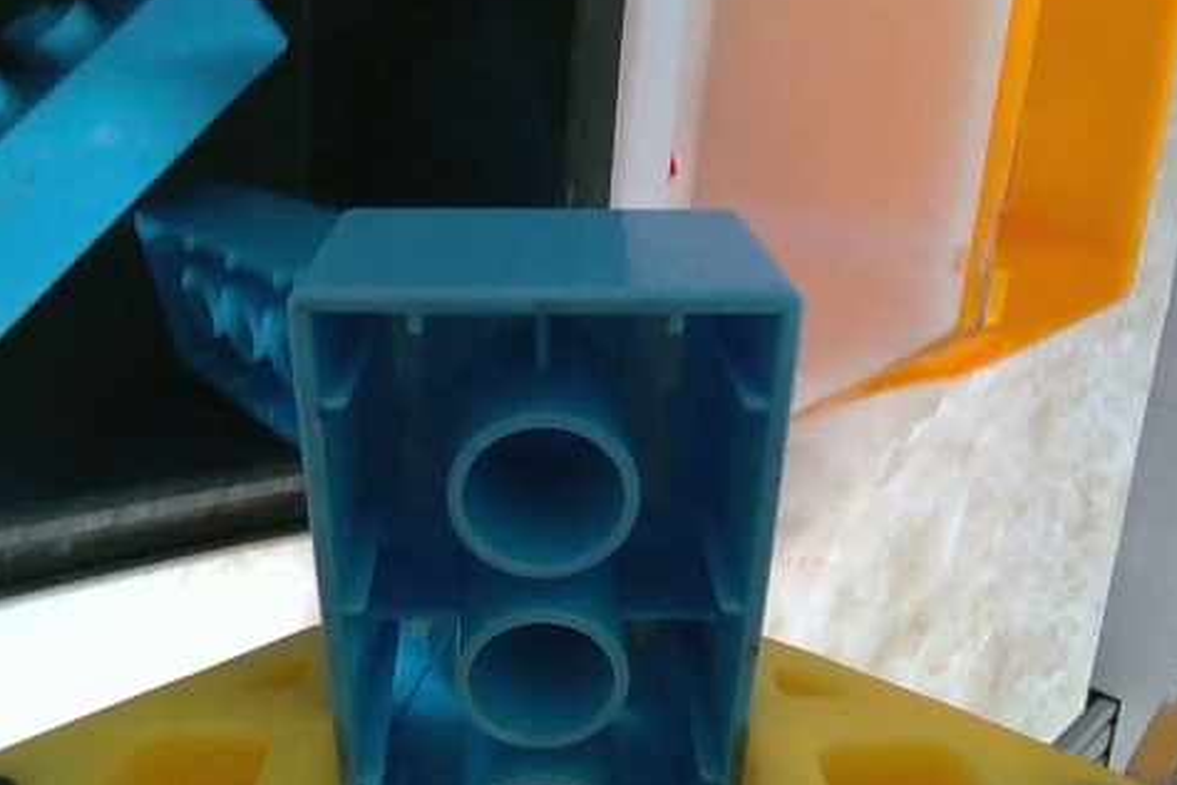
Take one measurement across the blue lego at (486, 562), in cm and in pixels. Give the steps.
Real size ≈ 3.1 cm
Edges: (319, 562), (768, 562)
Size in pixels = 768 - 319 = 449 px
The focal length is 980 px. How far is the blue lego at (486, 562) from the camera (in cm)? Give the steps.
Distance from the camera = focal length · real size / size in pixels = 980 · 3.1 / 449 = 6.8 cm
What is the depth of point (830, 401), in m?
0.27
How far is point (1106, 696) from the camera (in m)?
0.72
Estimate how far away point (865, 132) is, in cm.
23.7
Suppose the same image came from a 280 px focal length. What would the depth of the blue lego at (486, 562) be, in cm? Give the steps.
Distance from the camera = focal length · real size / size in pixels = 280 · 3.1 / 449 = 1.9 cm
